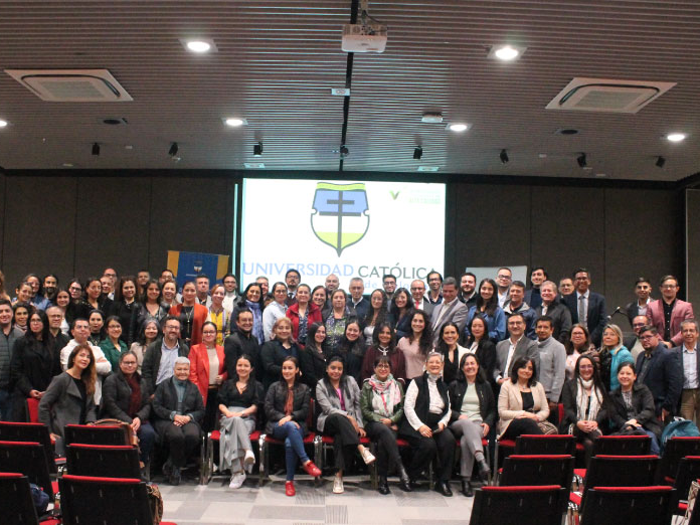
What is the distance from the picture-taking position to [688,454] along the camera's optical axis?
187 inches

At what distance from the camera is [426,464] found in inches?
235

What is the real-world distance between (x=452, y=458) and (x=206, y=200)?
577 centimetres

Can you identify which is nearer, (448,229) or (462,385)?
(462,385)

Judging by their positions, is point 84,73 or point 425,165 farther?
point 425,165

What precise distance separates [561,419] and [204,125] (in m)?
4.91

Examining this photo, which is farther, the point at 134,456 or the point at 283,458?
the point at 283,458

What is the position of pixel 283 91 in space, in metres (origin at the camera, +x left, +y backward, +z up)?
(0.64, -6.28, 1.65)

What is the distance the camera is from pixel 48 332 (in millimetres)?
6185

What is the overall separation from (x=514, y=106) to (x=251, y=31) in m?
2.90

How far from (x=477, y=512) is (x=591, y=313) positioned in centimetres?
492

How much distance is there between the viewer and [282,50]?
5.33 m

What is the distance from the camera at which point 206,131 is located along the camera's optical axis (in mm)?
7664

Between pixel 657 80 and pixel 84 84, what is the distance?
203 inches

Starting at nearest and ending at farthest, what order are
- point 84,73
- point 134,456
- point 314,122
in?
point 134,456
point 84,73
point 314,122

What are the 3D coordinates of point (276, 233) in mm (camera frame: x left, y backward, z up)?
(1069, -9430, 414)

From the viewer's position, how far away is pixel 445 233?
9.55 meters

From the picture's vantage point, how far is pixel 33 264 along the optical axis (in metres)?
9.88

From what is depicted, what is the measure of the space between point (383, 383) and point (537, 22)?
3392 millimetres

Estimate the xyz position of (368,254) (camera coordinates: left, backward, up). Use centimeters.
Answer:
(-26, -935, 11)

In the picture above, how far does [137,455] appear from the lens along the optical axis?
405cm

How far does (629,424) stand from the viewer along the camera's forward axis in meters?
5.92

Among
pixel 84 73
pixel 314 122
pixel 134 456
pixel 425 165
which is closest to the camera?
pixel 134 456
